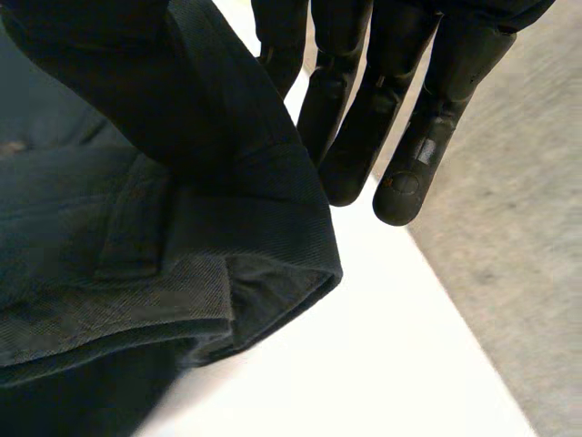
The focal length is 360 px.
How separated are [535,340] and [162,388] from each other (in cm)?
55.9

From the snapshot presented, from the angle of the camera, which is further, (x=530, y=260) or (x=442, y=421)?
(x=530, y=260)

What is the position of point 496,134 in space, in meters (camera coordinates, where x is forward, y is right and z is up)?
(0.573, 0.337, 0.131)

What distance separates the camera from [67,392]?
0.693ft

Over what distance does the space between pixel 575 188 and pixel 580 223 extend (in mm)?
50

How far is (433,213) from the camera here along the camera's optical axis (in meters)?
0.644

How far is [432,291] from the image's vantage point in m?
0.592

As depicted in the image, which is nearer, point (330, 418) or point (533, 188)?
point (330, 418)

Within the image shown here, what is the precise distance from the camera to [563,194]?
20.36 inches

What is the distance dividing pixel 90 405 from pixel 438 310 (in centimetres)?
50.8

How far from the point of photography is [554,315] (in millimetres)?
526

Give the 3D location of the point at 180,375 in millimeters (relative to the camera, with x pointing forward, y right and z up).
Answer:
(253, -76, -114)

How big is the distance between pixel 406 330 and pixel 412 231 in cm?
24.5

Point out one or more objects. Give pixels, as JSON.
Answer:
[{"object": "waistband", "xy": [165, 300]}]

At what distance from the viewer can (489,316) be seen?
22.99 inches

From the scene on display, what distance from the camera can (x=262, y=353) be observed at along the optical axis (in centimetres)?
30.4

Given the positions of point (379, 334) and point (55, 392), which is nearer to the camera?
point (55, 392)

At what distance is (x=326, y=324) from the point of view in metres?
0.377
